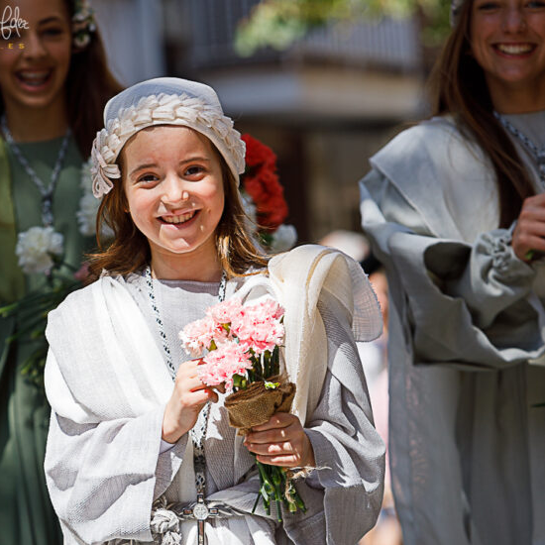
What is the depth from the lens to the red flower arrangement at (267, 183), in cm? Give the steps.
Edges: (248, 133), (271, 233)
Physical span parallel to the image plane ≈ 29.9 cm
Apparent span = √((271 − 248)² + (233 − 133)²) = 103 px
Focal length ≈ 3540 px
Distance = focal length × physical span / apparent span = 3540 × 29.9 / 103 = 1027.6 cm
